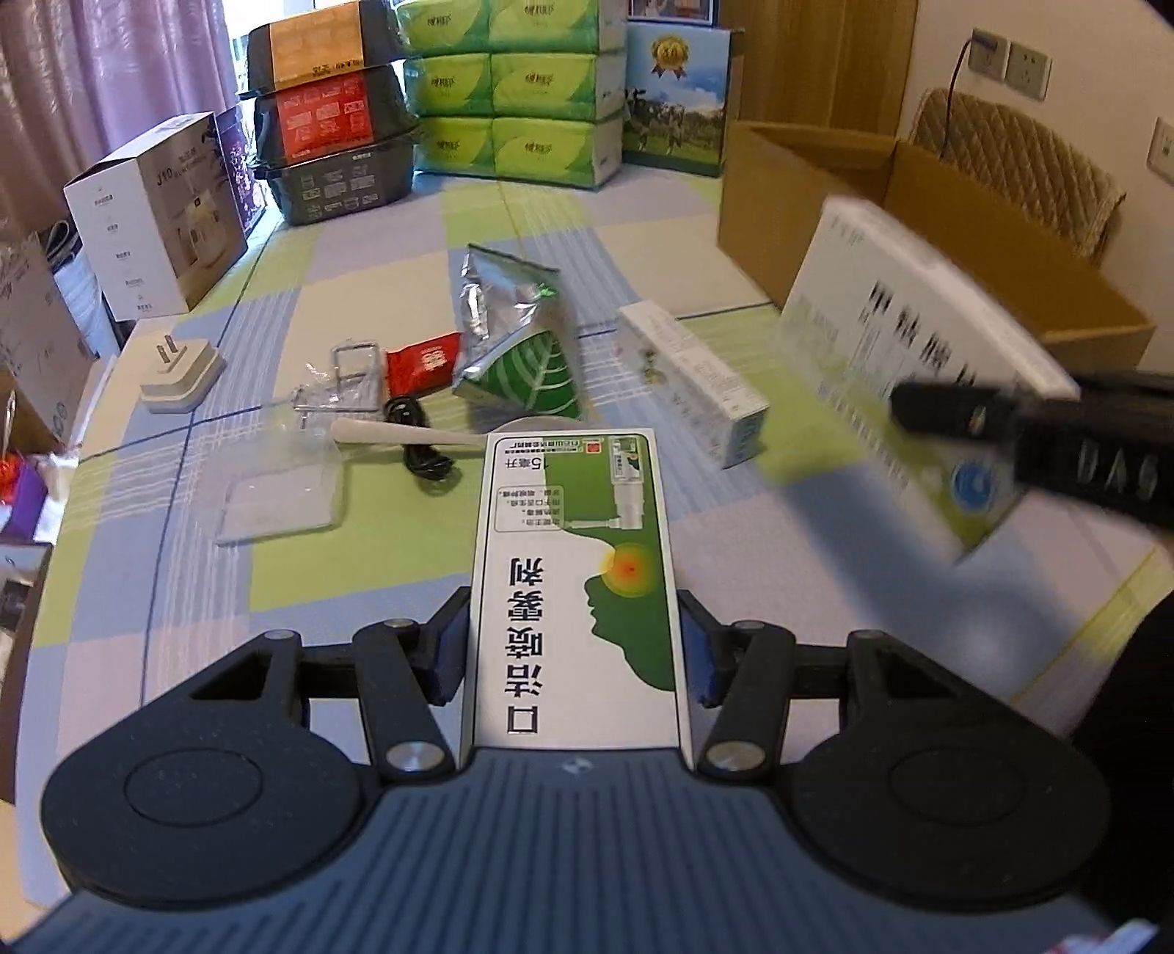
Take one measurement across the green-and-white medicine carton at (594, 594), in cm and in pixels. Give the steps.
True size ≈ 5.2 cm
Endpoints: (473, 592), (677, 597)
Size in pixels = √((677 - 473)² + (597 - 592)²) = 204 px
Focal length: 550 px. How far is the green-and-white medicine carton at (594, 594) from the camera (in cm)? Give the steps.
Distance from the camera = focal length · true size / size in pixels = 550 · 5.2 / 204 = 14.0 cm
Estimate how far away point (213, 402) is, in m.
0.35
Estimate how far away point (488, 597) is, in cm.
13.5
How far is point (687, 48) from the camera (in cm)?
50.5
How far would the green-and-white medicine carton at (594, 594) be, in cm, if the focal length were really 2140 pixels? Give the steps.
Distance from the camera = focal length · true size / size in pixels = 2140 · 5.2 / 204 = 54.5 cm
